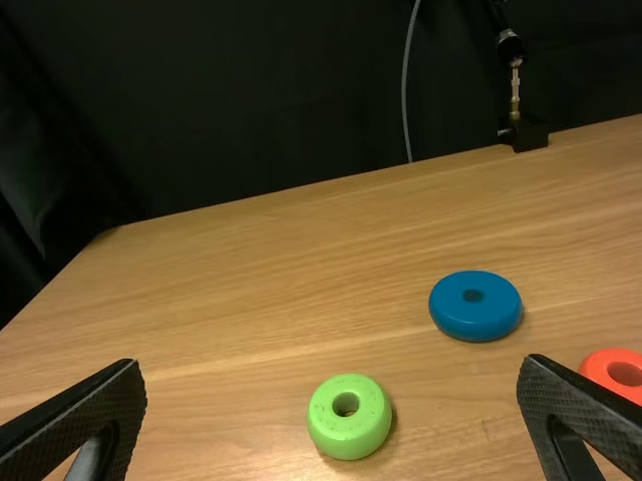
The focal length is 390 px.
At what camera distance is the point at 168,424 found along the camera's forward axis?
0.908 feet

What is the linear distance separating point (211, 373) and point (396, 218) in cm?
26.4

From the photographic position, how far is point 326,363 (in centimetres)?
29.5

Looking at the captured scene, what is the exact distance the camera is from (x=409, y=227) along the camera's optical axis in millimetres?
438

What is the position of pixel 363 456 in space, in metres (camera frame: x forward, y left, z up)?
(0.221, -0.022, -0.124)

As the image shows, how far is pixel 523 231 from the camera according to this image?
0.383 meters

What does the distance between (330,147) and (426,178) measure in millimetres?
215

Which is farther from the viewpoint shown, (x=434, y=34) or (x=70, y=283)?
(x=434, y=34)

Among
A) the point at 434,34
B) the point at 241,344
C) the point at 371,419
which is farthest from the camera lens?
the point at 434,34

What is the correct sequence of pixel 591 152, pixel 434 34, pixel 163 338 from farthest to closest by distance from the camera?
pixel 434 34 > pixel 591 152 > pixel 163 338

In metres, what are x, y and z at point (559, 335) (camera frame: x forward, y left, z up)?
(0.269, -0.163, -0.067)

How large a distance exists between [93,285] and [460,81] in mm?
613

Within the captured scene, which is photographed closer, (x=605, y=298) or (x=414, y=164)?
(x=605, y=298)

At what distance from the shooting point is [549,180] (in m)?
0.459

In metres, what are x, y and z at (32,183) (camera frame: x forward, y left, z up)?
(0.510, 0.383, 0.072)

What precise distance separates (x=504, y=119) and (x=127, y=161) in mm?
627

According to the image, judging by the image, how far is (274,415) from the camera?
0.868ft

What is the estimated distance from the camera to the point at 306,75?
2.067ft

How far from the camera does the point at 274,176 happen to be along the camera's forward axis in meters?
0.715

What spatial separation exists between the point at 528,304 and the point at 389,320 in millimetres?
107

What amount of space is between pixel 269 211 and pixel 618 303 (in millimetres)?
408

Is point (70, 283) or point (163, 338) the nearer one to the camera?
point (163, 338)

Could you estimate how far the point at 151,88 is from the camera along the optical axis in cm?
63.0
